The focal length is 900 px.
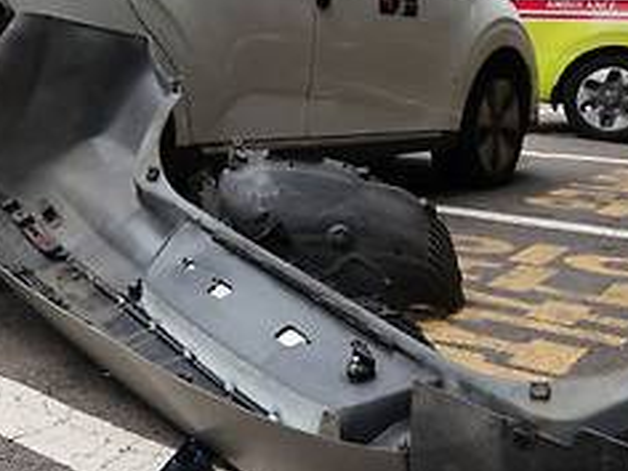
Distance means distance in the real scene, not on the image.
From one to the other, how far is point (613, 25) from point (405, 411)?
782 centimetres

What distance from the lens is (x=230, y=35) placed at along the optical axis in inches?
140

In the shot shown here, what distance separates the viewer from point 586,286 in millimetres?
3633

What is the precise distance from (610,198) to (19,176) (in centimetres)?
389

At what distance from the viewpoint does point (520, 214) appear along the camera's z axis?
16.3ft

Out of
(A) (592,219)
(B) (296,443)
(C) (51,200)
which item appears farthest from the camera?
(A) (592,219)

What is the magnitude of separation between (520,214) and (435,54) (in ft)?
3.11

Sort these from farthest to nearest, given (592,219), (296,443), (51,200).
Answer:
(592,219) → (51,200) → (296,443)

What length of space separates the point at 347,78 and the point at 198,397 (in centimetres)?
265

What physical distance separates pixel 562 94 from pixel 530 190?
3.65m

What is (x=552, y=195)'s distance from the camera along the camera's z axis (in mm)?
5582

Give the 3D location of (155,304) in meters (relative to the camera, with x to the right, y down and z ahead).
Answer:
(-0.40, 0.17, 2.24)

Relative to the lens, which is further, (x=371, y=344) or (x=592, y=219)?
(x=592, y=219)

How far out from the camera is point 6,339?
2603 millimetres

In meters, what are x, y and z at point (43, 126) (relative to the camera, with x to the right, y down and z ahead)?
(-0.87, -0.35, 2.79)

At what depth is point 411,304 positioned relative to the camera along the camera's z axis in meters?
3.07

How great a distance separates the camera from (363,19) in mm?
4340

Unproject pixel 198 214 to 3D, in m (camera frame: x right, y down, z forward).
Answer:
(-0.31, -0.06, 2.35)

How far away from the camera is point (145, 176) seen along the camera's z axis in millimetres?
2541

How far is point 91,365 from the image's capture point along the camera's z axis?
8.11 feet

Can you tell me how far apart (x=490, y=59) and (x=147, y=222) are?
3.55m
